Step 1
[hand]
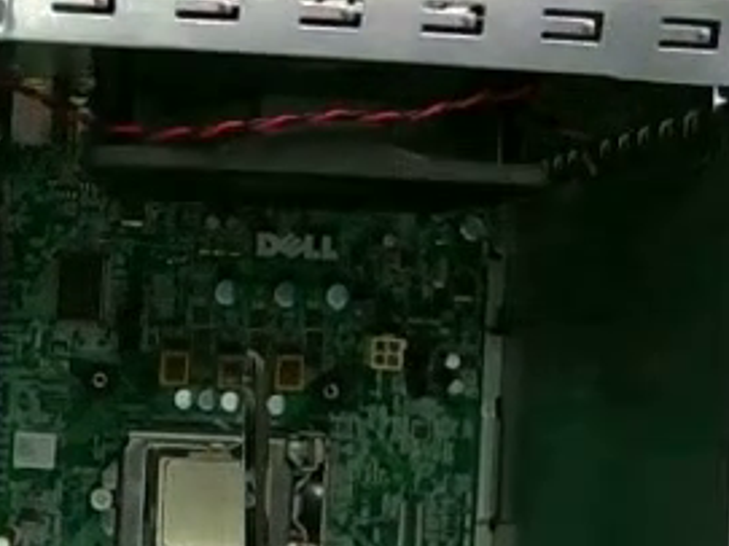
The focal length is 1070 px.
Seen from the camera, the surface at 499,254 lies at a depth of 36 centimeters.
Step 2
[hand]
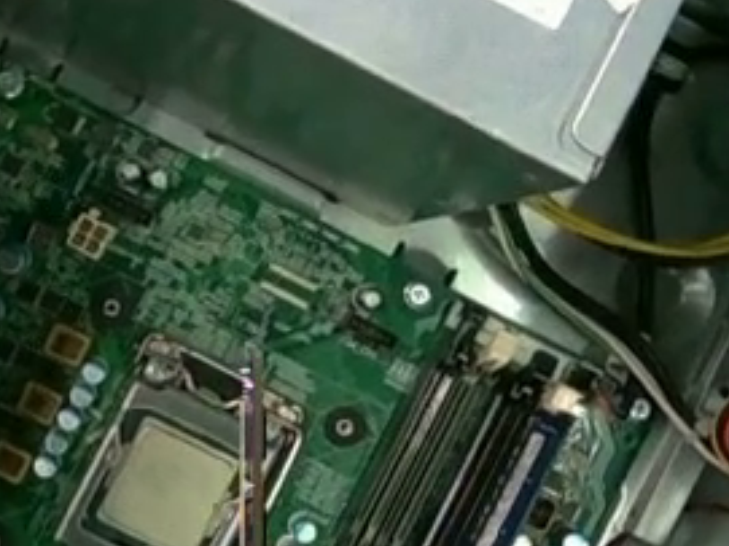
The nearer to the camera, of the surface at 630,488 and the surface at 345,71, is the surface at 345,71.
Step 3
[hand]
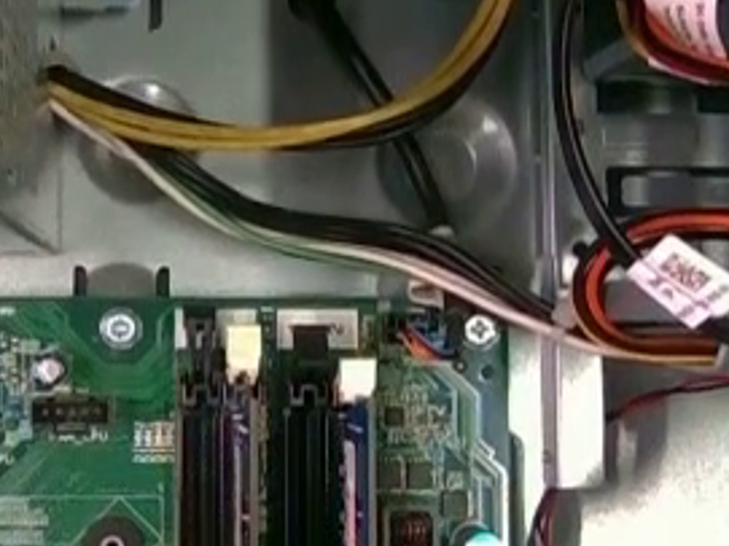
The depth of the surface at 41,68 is 19 centimeters.
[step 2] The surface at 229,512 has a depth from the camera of 30 centimeters.
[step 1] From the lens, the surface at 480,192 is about 24 centimeters away.
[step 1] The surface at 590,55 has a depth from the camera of 20 centimeters.
